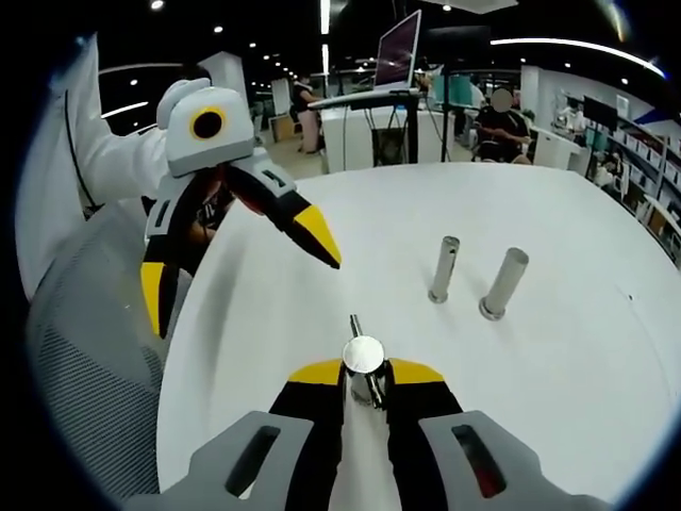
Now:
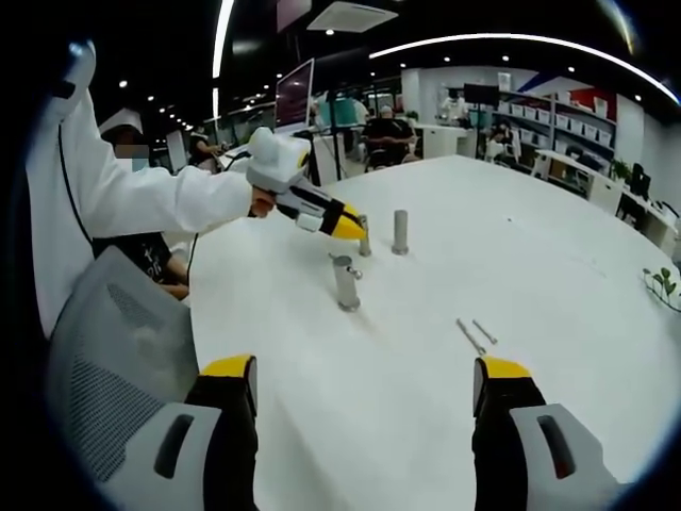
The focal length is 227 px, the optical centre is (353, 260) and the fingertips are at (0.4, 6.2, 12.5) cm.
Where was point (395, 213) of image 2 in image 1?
[507, 251]
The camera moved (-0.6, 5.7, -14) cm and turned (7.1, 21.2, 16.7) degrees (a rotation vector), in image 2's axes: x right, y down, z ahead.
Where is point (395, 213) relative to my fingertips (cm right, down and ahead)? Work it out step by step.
Match in image 1: (507, 251)
Lens distortion: large, but it mostly cancels out here
Without the rotation = (507, 251) rotated by (-7.1, -21.2, -16.7) degrees = (402, 252)
Disparity in y = 252 − 213 = 39 px
Pixels from centre = 252 − 260 = -8 px
Depth = (focal length × move down − pixels from centre × move ahead) ÷ disparity = (227 × 5.7 − (-8) × (-14)) ÷ 39 = (1293.9 − 112) ÷ 39 = 1181.9 ÷ 39 = 30.3 cm
Right of the camera ≈ 5.7 cm
Down from the camera ≈ -6.5 cm
From the fingertips = (right, down, depth) − fingertips = (5.7, -6.5, 30.3) − (0.4, 6.2, 12.5) = (5.3, -12.7, 17.8) cm
If I closed now, would that point be between the fingertips? no
